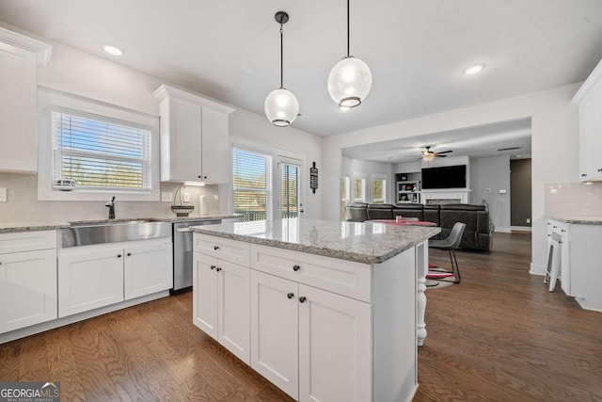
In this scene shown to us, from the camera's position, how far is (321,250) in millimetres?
1112

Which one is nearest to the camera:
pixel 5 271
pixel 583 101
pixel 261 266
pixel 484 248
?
pixel 261 266

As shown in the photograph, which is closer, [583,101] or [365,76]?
[365,76]

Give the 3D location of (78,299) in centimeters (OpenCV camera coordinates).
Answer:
(-195, 87, 222)

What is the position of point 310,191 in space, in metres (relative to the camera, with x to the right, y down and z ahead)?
(0.22, -0.21, 5.75)

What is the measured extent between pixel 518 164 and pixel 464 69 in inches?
313

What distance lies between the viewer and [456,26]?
2.28m

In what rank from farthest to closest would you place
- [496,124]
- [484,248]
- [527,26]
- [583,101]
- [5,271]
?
1. [484,248]
2. [496,124]
3. [583,101]
4. [527,26]
5. [5,271]

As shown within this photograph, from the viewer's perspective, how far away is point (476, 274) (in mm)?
3602

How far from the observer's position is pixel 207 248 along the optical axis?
187 cm

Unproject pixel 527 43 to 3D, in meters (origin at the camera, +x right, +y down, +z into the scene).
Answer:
(2.25, -1.56, 2.52)

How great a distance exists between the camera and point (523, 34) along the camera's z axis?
7.77 ft

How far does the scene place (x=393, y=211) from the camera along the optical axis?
5.78m

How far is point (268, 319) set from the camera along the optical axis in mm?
1393

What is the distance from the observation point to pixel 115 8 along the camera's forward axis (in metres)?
2.06

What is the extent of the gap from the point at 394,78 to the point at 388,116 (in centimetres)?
145

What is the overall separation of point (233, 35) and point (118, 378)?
2.83 metres

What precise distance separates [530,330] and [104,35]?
4576mm

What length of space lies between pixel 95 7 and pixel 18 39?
666mm

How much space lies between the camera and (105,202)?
2773 mm

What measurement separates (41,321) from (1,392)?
754 millimetres

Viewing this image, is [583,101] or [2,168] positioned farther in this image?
[583,101]
